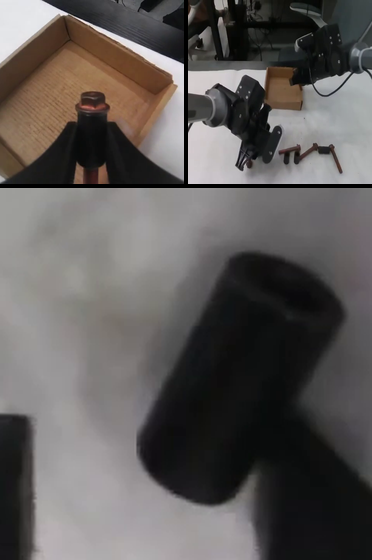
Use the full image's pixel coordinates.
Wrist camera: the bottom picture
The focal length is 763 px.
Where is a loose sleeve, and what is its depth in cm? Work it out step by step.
Location: (243, 373)
Edge pixels: (179, 494), (297, 266)
Apparent size = √((297 − 179)² + (494 − 266)²) = 257 px
Real size ≈ 3.6 cm
Distance from the camera = focal length × real size ÷ apparent size = 763 × 3.6 ÷ 257 = 10.7 cm
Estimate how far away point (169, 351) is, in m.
0.118
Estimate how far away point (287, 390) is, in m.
0.100
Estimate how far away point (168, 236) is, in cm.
11.3
